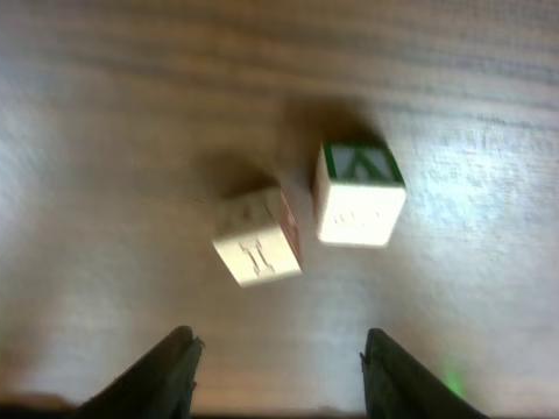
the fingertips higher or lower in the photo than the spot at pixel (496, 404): Higher.
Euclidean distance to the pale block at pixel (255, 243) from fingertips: 6.6 cm.
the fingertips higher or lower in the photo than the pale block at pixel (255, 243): Lower.
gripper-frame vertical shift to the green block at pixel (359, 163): 2.5 cm up.
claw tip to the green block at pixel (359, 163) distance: 8.3 cm.
